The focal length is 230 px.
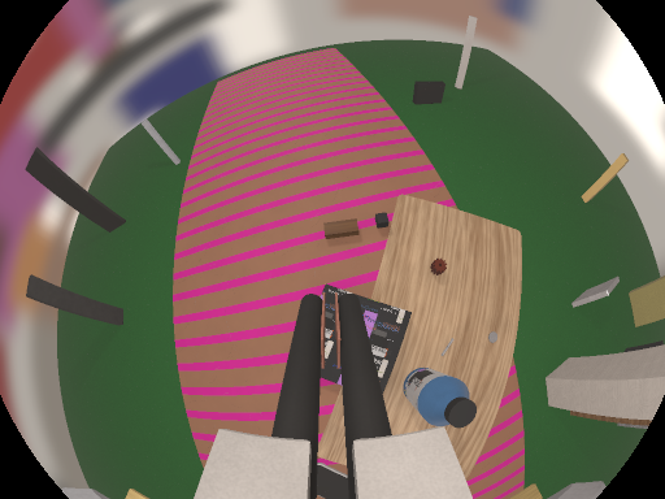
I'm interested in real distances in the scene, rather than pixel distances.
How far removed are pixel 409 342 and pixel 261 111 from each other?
75.2 cm

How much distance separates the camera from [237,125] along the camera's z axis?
601 millimetres

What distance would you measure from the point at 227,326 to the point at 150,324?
5.201ft

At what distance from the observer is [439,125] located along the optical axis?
1.685 meters

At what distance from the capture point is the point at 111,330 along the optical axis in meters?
1.284

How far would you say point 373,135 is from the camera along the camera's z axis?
50.1 centimetres

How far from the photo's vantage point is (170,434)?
92.8cm

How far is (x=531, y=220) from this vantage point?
4.056 feet

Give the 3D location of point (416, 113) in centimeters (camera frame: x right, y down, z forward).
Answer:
(79.5, -128.8, 177.3)

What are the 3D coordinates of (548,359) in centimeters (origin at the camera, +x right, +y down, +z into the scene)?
(141.3, 71.7, 85.8)

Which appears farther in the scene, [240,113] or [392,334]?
[240,113]

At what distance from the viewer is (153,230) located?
1618 mm

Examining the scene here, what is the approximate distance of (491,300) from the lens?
0.323 metres

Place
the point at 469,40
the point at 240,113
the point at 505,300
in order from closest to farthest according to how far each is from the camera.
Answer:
the point at 505,300 → the point at 240,113 → the point at 469,40

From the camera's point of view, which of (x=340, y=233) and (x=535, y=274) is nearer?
(x=340, y=233)

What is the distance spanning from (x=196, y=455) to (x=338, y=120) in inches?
79.26

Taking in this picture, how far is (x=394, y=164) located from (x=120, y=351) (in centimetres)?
238.8
